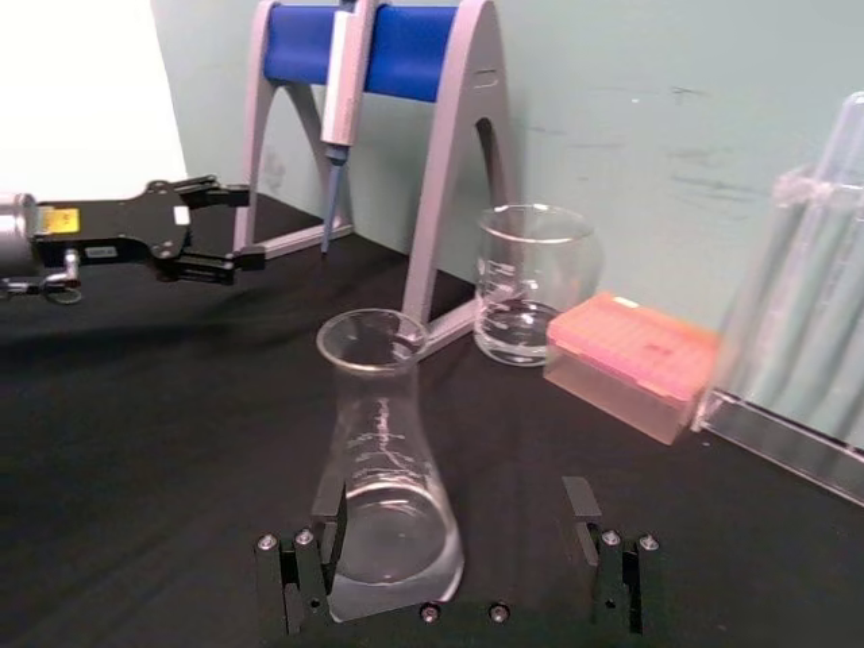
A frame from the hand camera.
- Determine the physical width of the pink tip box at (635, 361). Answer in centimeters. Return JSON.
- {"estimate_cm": 11.6}
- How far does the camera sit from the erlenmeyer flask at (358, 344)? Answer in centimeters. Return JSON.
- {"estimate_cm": 22.6}
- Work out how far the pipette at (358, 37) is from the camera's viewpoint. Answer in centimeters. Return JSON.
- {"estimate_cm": 42.2}
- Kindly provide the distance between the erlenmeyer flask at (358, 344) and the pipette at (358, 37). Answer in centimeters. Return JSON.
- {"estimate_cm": 31.0}
